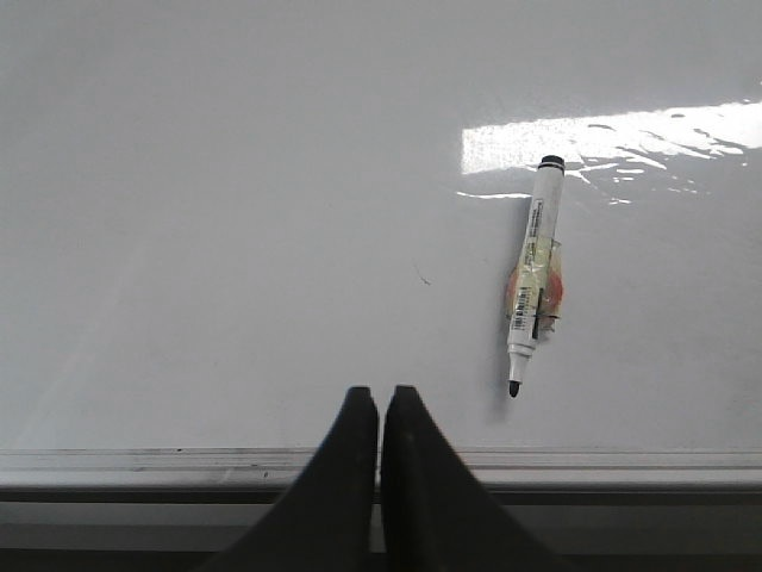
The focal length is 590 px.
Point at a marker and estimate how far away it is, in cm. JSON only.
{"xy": [532, 265], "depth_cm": 32.0}
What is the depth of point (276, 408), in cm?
32.7
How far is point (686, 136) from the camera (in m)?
0.371
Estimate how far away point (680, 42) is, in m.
0.393
